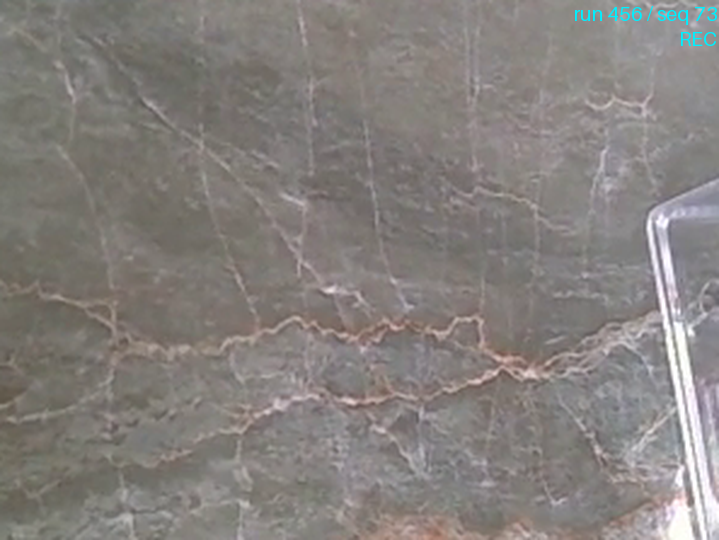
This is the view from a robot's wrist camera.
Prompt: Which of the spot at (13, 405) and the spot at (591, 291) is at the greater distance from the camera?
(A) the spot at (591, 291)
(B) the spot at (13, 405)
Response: (A)

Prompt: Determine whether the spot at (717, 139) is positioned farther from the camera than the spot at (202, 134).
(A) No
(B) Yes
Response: (B)

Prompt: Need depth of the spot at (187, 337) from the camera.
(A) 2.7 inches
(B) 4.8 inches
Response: (B)

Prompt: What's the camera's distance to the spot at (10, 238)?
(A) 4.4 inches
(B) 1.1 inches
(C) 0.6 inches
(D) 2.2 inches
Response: (A)

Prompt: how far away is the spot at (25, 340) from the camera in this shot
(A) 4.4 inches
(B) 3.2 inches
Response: (A)

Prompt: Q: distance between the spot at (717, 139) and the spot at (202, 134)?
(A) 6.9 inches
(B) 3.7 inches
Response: (B)

